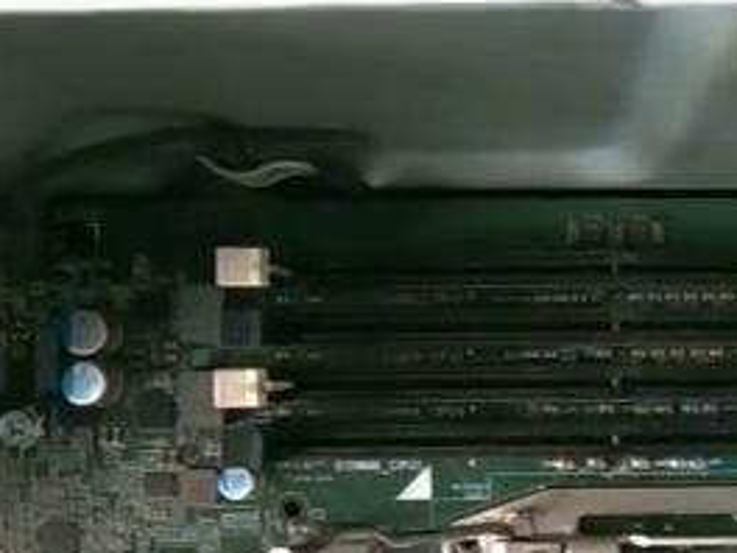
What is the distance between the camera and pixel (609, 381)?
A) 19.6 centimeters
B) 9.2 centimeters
A

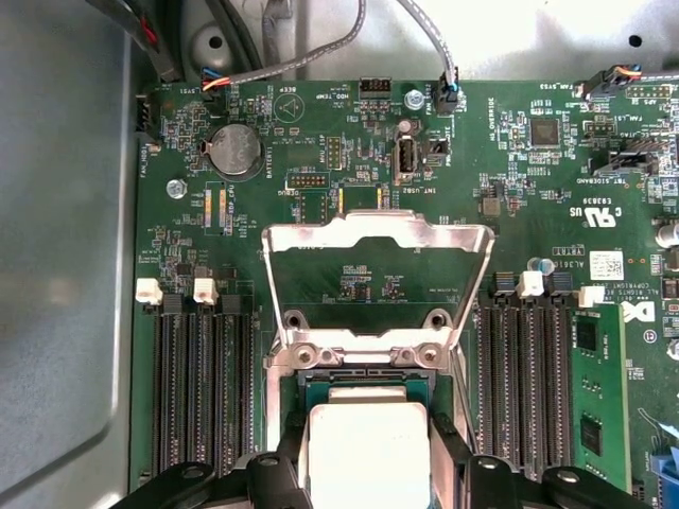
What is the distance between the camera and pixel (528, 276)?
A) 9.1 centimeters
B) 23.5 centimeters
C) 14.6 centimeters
C

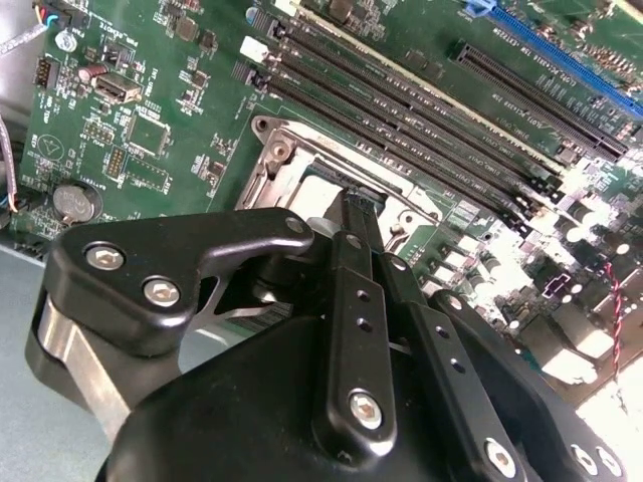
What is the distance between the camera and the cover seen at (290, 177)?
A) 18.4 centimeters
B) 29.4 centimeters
A

